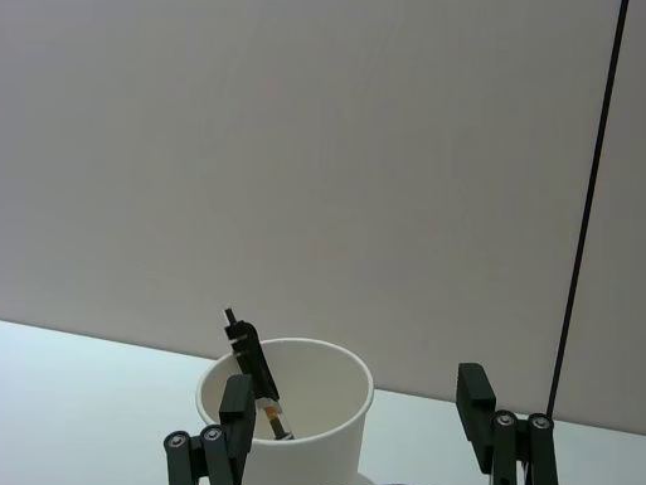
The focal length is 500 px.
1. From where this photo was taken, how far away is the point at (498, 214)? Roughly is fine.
34 cm
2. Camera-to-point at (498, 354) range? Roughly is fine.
37 cm
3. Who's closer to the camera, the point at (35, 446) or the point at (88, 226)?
the point at (35, 446)
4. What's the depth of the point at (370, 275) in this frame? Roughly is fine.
38 cm
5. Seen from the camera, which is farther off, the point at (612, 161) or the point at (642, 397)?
the point at (642, 397)
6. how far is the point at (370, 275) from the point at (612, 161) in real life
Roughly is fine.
18 cm
